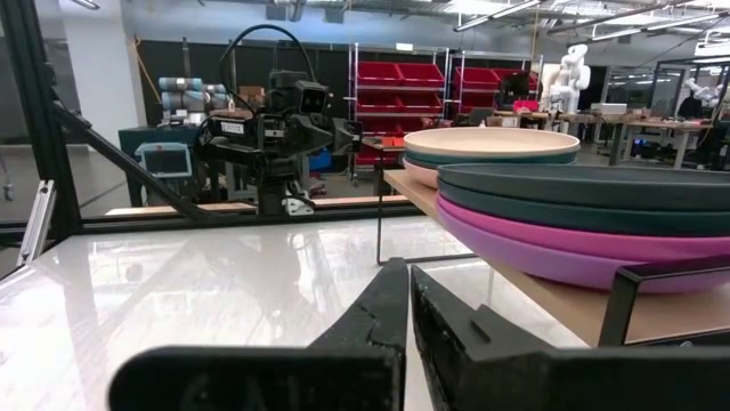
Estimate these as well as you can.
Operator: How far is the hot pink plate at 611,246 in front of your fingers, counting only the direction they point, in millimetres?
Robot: 67 mm from the fingertips.
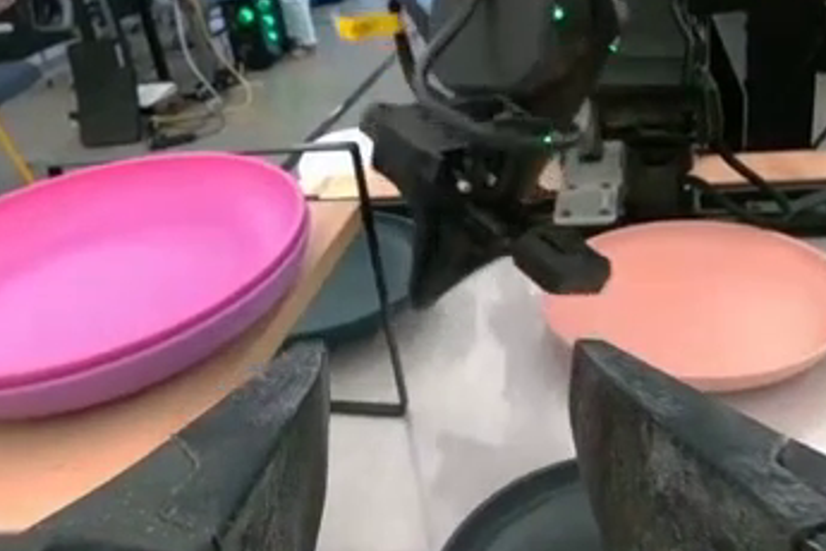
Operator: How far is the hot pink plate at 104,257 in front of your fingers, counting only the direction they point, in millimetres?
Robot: 251 mm from the fingertips.
